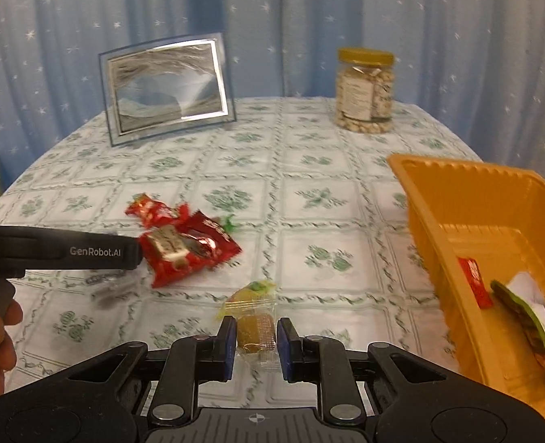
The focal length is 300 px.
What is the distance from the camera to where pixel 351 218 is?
0.290m

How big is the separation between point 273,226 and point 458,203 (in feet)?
0.625

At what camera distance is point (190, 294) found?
220mm

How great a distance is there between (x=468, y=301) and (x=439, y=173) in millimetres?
165

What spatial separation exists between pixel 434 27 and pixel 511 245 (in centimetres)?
66.2

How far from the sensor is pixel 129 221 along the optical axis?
0.985 feet

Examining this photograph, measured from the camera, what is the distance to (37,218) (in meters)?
0.316

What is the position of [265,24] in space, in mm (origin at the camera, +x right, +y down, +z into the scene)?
(-8, -446, 577)

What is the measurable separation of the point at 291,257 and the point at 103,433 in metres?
0.215

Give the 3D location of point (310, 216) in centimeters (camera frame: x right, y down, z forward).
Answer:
(3.7, -0.5, 29.3)

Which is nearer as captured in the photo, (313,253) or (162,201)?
(313,253)

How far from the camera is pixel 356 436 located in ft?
0.150

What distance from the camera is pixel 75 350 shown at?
0.175 metres

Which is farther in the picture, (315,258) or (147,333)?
(315,258)

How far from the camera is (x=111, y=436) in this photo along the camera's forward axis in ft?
0.132

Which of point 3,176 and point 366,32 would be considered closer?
point 366,32

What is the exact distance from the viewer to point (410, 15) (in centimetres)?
53.2
